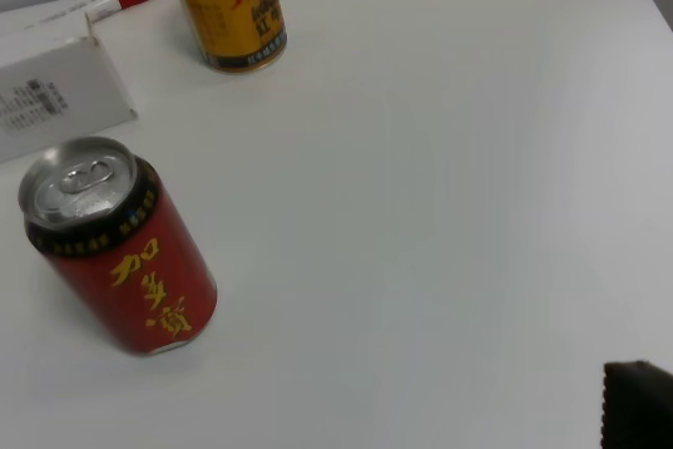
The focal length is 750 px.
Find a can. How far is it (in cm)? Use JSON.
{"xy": [103, 220], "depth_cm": 33.7}
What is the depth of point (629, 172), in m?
0.466
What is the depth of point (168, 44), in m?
0.596
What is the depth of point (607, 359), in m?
0.386
